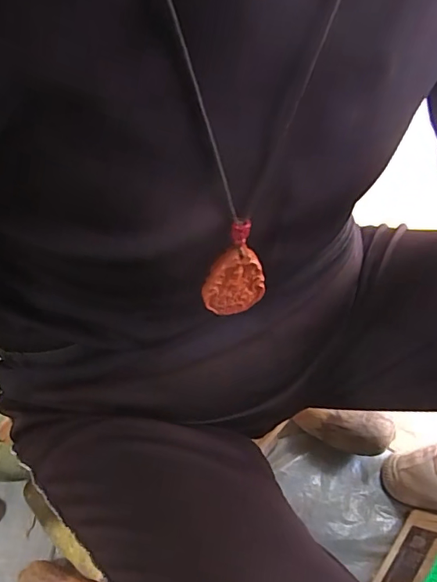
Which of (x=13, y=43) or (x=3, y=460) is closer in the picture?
(x=13, y=43)

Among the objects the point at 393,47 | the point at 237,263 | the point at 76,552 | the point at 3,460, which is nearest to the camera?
the point at 393,47

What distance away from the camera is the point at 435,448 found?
1.928ft

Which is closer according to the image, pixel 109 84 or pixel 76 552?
pixel 109 84

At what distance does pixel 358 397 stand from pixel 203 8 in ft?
1.067

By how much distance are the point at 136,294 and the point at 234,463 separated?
0.145m

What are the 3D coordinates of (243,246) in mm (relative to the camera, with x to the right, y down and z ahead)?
(11, -19, 247)

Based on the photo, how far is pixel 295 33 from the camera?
197mm

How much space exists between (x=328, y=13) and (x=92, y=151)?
0.098 meters

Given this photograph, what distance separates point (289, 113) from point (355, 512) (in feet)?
1.915

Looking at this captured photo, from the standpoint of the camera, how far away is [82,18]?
16.0cm

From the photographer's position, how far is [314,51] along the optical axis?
7.95 inches

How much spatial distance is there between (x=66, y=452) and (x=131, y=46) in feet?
0.830

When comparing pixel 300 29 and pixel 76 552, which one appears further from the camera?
pixel 76 552

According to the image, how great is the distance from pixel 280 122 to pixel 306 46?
0.086 feet

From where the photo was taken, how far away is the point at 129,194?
0.668 feet

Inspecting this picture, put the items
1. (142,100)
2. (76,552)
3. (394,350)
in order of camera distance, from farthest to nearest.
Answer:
(76,552), (394,350), (142,100)

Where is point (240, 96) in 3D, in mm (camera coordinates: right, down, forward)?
(6, -72, 200)

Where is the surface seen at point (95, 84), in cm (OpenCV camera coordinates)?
(-4.4, -6.8, 17.2)

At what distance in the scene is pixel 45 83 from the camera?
16.8 centimetres

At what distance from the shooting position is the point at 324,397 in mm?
408

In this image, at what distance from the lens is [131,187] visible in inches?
7.94

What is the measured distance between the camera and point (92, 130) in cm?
18.1
